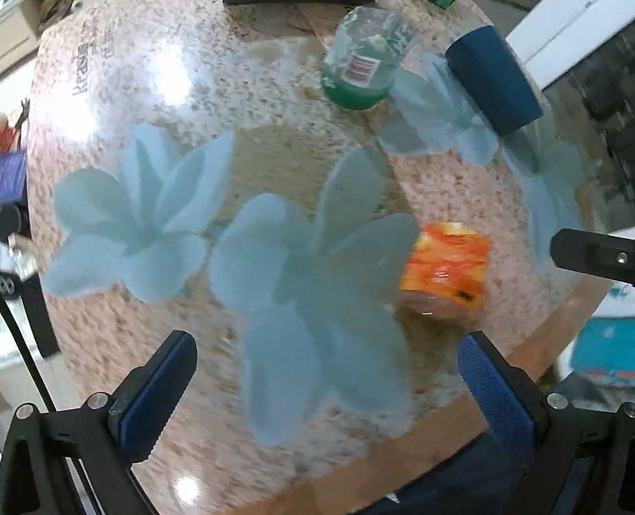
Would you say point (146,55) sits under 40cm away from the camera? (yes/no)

yes

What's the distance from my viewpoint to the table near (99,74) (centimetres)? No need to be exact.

22cm

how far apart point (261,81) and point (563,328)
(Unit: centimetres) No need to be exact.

42cm

